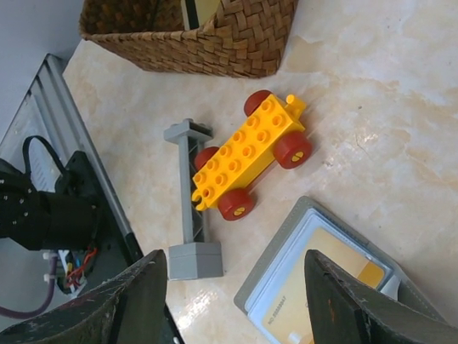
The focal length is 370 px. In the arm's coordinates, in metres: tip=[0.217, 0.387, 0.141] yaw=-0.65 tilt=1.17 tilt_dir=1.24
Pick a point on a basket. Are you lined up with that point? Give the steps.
Basket: pixel (234, 47)
Going straight down, the gripper lands at: (348, 267)
Error right in the picture ≈ -0.054 m
Error up in the picture ≈ 0.156 m
Picture right, in the arm's axes = (cos(yaw), sin(yaw)) = (cos(-0.65), sin(-0.65)) = (0.796, -0.605)
Picture up, in the arm's axes = (-sin(yaw), cos(yaw)) = (0.605, 0.796)
Move = error right * picture right + error up * picture up = -0.054 * (0.796, -0.605) + 0.156 * (0.605, 0.796) = (0.051, 0.157) m
Target = tip + move = (0.217, 0.387) + (0.051, 0.157) = (0.268, 0.544) m
Length of the move = sqrt(0.051^2 + 0.157^2) = 0.165 m
Lined up (within 0.02 m)? 0.165 >= 0.02, so no
